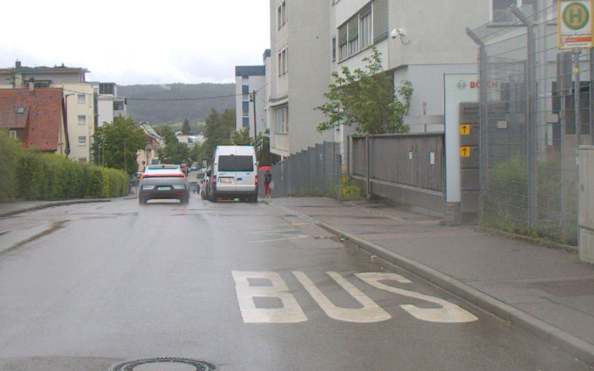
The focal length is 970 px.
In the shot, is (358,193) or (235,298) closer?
(235,298)

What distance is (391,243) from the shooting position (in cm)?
1647

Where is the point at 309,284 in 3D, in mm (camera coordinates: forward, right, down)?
(11751, 146, 1138)

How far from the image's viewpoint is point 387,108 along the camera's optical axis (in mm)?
39253

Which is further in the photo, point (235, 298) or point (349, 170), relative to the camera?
point (349, 170)

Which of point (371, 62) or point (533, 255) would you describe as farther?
point (371, 62)

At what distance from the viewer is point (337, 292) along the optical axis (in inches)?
437

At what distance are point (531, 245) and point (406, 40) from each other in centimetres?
2415

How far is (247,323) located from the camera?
880cm

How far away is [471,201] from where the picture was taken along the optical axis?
21453mm

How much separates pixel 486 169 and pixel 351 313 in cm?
938

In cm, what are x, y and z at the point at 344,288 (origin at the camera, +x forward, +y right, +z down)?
(1151, 56, 115)

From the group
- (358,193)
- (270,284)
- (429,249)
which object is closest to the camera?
(270,284)

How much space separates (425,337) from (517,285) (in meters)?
2.62

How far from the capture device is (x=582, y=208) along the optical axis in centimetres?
1391

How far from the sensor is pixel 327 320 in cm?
903

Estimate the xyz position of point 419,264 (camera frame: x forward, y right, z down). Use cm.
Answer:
(1324, 164, 100)

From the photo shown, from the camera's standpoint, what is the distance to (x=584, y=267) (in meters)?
12.2

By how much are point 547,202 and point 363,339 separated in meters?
10.2

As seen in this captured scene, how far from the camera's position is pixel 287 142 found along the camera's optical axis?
227ft

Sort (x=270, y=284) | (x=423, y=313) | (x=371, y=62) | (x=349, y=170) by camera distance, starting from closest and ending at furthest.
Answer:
(x=423, y=313) < (x=270, y=284) < (x=349, y=170) < (x=371, y=62)

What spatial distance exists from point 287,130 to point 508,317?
61068mm

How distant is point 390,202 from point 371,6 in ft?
47.5
